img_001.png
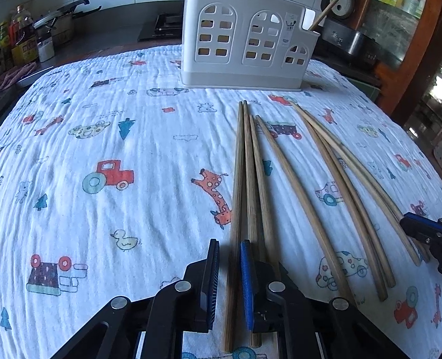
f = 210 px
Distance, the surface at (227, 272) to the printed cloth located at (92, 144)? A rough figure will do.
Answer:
17 cm.
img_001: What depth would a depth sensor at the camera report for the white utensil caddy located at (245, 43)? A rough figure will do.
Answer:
22 cm.
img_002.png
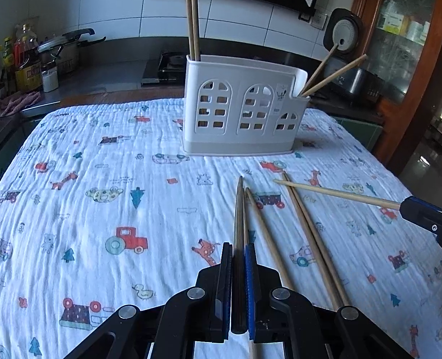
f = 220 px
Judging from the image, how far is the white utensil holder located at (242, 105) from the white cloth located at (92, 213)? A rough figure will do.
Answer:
24 cm.
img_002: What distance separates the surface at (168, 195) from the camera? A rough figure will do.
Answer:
26 cm.
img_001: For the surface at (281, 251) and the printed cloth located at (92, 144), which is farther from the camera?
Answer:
The printed cloth located at (92, 144).
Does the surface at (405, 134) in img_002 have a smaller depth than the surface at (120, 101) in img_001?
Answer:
No.
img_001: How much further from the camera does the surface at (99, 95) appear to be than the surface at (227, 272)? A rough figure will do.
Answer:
12 cm.
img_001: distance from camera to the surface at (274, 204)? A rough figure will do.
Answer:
15 cm.
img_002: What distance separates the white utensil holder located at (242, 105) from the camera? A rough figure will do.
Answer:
30 cm.
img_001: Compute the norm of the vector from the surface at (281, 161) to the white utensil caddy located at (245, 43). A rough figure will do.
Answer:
17 cm.
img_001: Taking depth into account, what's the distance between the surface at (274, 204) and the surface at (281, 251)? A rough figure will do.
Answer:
4 cm.
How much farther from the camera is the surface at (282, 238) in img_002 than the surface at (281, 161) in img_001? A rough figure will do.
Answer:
6 cm.
